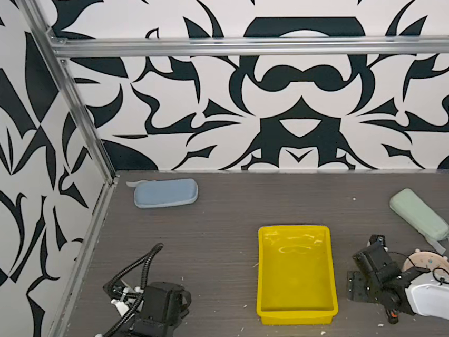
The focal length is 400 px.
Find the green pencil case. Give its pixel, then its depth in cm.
(429, 224), 108.5 cm
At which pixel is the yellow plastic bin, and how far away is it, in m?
(296, 283), 1.004 m
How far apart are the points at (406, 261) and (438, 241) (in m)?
0.119
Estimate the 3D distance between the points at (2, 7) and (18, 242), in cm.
48.9
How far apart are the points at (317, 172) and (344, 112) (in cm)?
22.8
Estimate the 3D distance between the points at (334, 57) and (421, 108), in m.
0.301
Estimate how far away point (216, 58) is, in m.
0.997
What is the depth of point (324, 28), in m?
0.942
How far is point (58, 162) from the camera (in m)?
1.013
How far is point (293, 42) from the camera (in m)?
0.958
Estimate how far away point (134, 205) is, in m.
1.138
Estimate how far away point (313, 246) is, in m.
1.053
